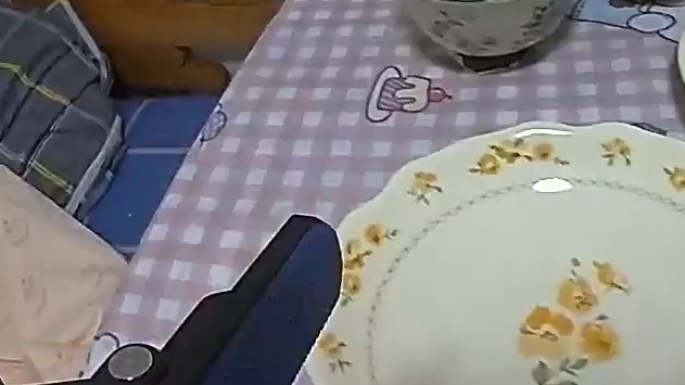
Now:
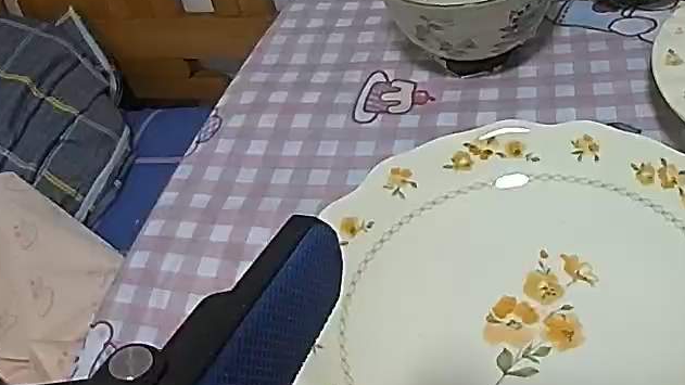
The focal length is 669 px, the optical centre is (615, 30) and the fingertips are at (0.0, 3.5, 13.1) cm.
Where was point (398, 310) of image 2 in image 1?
[427, 322]
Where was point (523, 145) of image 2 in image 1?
[552, 148]
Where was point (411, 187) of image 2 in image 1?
[436, 191]
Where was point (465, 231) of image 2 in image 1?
[492, 237]
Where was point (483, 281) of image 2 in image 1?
[515, 290]
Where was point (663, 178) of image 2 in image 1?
out of view
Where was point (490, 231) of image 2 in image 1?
[518, 237]
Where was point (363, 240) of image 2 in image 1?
[387, 248]
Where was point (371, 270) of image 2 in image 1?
[397, 280]
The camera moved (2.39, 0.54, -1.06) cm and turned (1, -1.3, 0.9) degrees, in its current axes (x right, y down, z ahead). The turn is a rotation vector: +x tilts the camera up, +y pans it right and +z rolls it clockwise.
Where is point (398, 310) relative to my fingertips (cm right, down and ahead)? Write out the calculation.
Same point in image 1: (427, 322)
Lens distortion: too large to triangulate
Depth by eye ≈ 26.6 cm
Right of the camera ≈ -9.6 cm
Down from the camera ≈ 12.4 cm
Offset = (right, down, depth) − fingertips = (-9.6, 12.4, 26.6) − (0.0, 3.5, 13.1) = (-9.6, 8.9, 13.5) cm
Between the fingers? no
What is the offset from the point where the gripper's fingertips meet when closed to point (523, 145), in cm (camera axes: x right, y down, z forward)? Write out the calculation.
Same point in image 1: (552, 148)
Lens distortion: small
Corrected for the turn = (552, 148) rotated by (-1, 1.3, -0.9) degrees = (569, 161)
Shift in x = 569 − 523 = 46 px
Pixels from centre = 569 − 615 = -46 px
Depth = (focal length × move right − pixels from centre × move ahead) ÷ shift = (669 × 2.39 − (-46) × (-1.06)) ÷ 46 = (1598.91 − 48.76) ÷ 46 = 1550.15 ÷ 46 = 33.7 cm
Right of the camera = (x − centre x) × depth ÷ focal length = (523 − 615) × 33.7 ÷ 669 = -4.6 cm
Down from the camera = (y − centre y) × depth ÷ focal length = (145 − 30) × 33.7 ÷ 669 = 5.8 cm
Offset = (right, down, depth) − fingertips = (-4.6, 5.8, 33.7) − (0.0, 3.5, 13.1) = (-4.6, 2.3, 20.6) cm
Between the fingers? no
